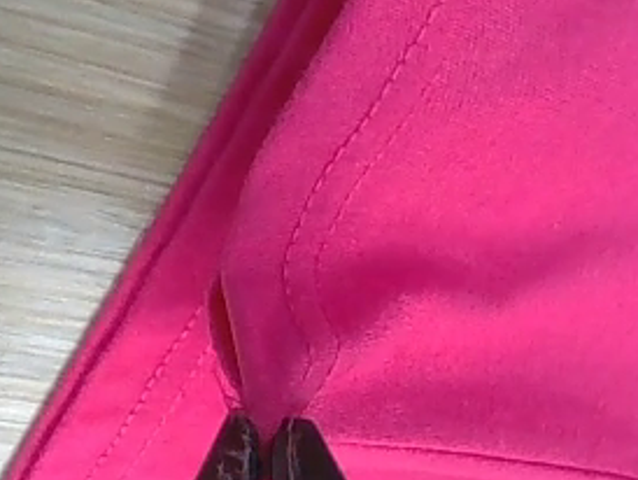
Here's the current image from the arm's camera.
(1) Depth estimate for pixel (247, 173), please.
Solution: It's about 16 cm away.
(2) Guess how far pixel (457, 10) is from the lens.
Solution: I'd estimate 16 cm.
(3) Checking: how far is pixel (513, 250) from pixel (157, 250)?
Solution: The distance is about 7 cm.
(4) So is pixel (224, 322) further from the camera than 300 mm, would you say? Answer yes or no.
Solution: No.
